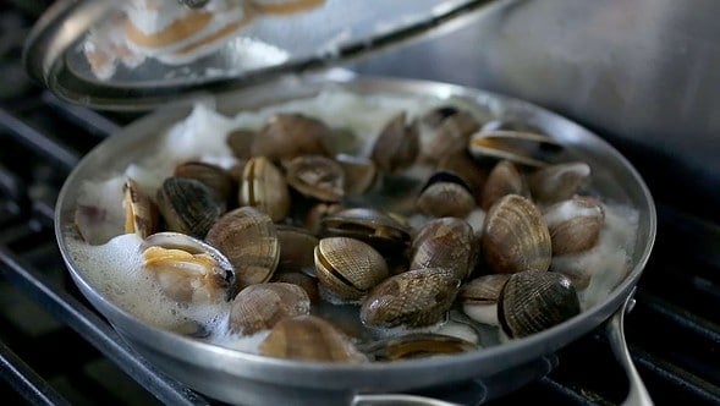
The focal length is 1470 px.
From the lens, the spot at pixel (203, 207) is about 715mm away.
The distance between the camera and the spot at pixel (471, 43) comes out to 870mm.
The range from the camera to the clam @ (416, 346) is 613mm.
The spot at pixel (696, 291) has a depth from the camera of 738mm.
Along the camera's viewing axis, the spot at pixel (556, 5) is 813mm out.
